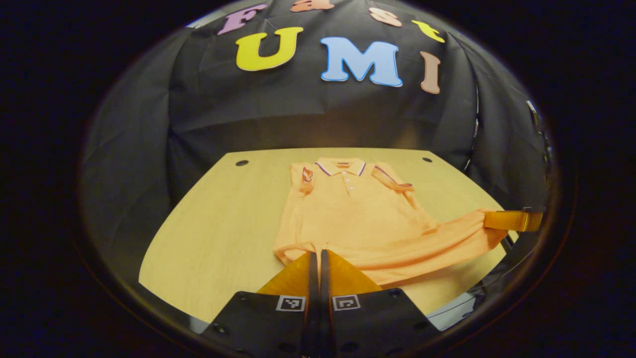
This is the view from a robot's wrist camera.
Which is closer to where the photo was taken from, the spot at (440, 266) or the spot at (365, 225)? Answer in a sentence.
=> That's the spot at (440, 266).
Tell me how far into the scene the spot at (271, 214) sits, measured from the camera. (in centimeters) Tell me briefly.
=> Close to 34.5 centimeters.
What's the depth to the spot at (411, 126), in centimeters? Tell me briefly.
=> 66.5 centimeters, roughly.
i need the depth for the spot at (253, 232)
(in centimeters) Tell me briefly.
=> Close to 29.4 centimeters.
